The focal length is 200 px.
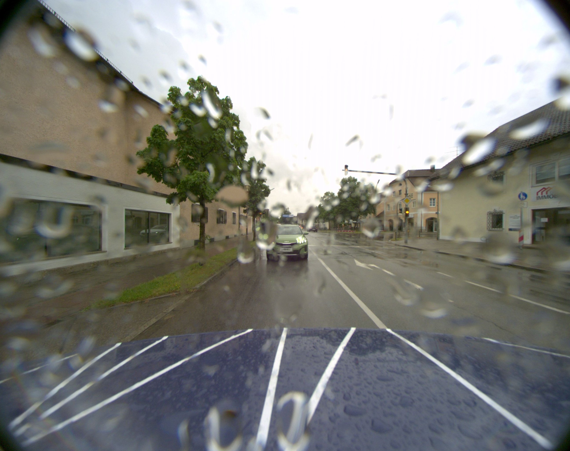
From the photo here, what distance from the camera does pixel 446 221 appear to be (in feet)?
62.5

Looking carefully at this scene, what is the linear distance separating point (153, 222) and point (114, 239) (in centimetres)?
388

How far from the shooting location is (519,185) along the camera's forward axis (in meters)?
12.9

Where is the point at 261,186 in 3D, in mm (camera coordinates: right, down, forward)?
(-1895, -3161, 15436)

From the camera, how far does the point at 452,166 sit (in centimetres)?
1902

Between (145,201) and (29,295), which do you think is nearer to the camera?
(29,295)

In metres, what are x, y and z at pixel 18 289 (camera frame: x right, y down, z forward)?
(-6.35, 1.47, 4.75)

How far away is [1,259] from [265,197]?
1385cm

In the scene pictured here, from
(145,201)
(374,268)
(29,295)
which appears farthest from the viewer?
(145,201)

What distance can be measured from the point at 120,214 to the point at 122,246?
1217 mm

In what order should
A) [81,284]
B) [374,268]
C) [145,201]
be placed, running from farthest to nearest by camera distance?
1. [145,201]
2. [374,268]
3. [81,284]

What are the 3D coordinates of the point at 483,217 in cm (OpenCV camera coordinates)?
(1514, -79, 1535)

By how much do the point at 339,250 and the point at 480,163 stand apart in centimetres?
1291

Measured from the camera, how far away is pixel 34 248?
24.2 ft

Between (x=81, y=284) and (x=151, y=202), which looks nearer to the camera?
(x=81, y=284)

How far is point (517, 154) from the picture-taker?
12.1 metres

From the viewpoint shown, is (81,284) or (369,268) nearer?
(81,284)

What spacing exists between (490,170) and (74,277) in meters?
23.8

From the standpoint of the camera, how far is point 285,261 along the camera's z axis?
7920 mm

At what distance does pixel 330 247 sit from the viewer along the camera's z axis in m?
13.8

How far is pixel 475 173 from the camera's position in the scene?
52.6 ft

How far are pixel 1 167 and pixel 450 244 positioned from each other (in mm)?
22299

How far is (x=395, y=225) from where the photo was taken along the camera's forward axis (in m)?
46.0
